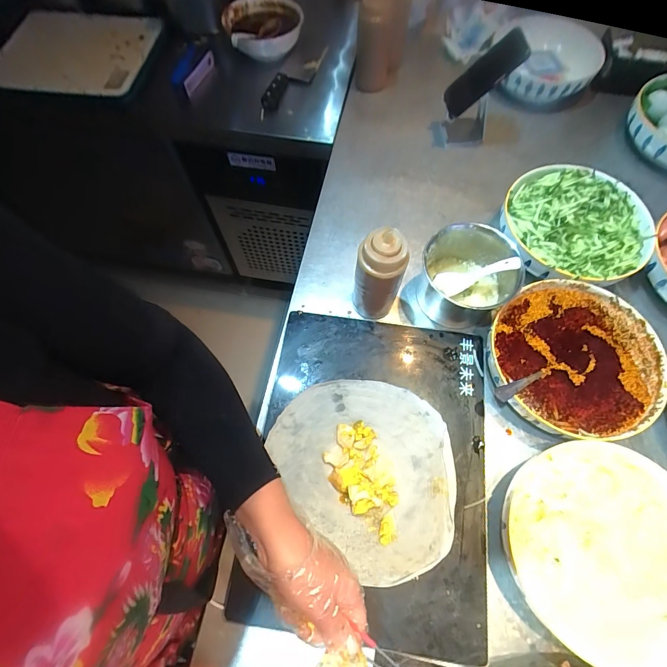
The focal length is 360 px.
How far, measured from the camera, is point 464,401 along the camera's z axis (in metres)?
0.510

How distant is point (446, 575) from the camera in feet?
1.403

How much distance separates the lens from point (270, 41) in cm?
77.3

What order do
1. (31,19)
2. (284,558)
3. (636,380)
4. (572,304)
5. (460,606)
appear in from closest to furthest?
(284,558)
(460,606)
(636,380)
(572,304)
(31,19)

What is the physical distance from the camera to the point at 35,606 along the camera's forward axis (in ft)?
0.555

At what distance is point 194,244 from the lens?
1.183m

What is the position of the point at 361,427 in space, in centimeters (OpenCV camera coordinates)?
(3.8, 12.7, 48.5)

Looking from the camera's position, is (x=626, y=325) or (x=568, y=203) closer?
(x=626, y=325)

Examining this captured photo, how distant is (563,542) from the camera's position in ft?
1.415

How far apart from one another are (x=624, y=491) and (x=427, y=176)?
1.917ft

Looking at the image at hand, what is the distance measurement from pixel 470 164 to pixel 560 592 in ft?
2.350

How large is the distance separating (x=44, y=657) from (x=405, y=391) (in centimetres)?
42.3

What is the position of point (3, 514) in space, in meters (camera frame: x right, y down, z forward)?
(-0.147, 0.080, 0.160)

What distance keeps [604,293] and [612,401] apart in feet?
0.522

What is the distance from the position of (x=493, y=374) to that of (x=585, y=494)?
176 mm

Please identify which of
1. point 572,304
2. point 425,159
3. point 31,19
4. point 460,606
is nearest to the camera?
point 460,606

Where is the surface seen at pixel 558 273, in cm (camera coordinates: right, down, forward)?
(34.1, -9.0, 54.7)

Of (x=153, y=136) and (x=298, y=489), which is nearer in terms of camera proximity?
(x=298, y=489)

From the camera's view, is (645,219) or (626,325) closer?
(626,325)

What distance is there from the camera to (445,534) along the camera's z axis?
441 mm

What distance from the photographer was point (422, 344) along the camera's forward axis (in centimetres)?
54.1

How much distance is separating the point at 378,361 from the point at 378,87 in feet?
2.016

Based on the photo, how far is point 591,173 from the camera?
61.2 centimetres
